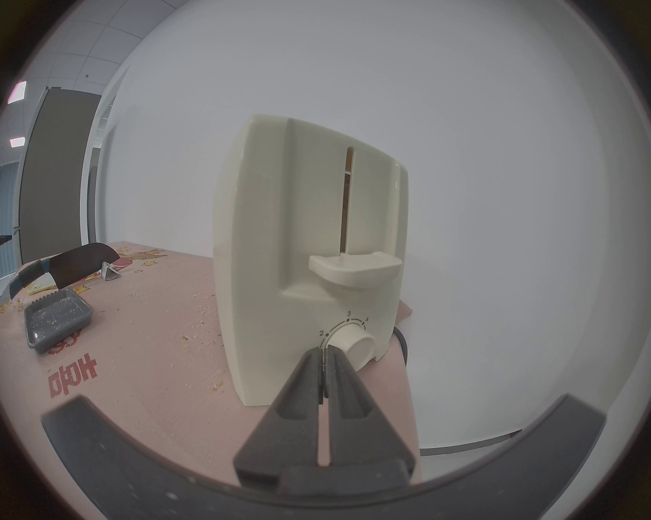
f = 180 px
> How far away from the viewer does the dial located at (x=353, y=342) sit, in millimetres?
89 millimetres
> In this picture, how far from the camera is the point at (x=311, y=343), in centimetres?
9.0 centimetres
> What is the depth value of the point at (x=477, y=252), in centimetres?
27.2 centimetres
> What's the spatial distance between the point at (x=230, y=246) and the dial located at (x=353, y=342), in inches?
3.0 inches
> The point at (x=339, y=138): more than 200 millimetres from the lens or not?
no
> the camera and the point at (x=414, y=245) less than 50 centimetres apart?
yes
